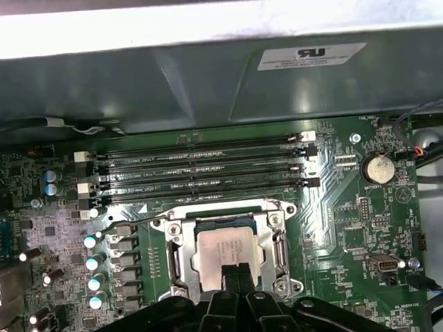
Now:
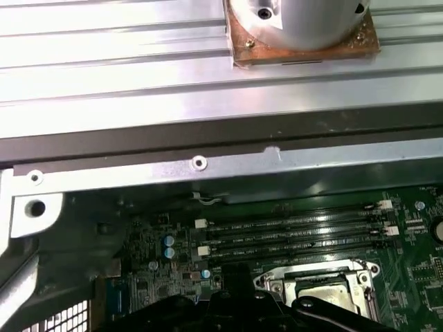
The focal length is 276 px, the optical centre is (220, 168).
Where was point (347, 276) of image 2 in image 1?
[256, 217]
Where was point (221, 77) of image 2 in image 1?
out of view
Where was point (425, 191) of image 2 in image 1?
[365, 122]
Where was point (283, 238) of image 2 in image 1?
[188, 174]
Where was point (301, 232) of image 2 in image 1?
[209, 168]
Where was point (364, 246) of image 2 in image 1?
[282, 184]
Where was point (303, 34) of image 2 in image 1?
out of view
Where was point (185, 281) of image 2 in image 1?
[74, 220]
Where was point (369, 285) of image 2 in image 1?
[281, 226]
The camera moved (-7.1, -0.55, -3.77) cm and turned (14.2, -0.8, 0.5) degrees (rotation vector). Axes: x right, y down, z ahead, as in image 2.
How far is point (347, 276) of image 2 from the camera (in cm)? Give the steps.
Match in image 1: (256, 217)
Lens distortion: small
Corrected for the turn = (256, 217) rotated by (-14.2, 0.8, -0.5) degrees = (264, 292)
Parallax in x = 264 − 347 = -83 px
Pixels from centre = 264 − 220 = 44 px
Depth = (focal length × move right − pixels from centre × move ahead) ÷ parallax = (276 × (-7.1) − 44 × (-3.77)) ÷ (-83) = (-1959.6 − (-165.88)) ÷ (-83) = -1793.72 ÷ (-83) = 21.6 cm
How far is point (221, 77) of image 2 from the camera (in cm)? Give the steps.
Match in image 1: out of view, so can't triangulate
Depth by eye ≈ 28.5 cm
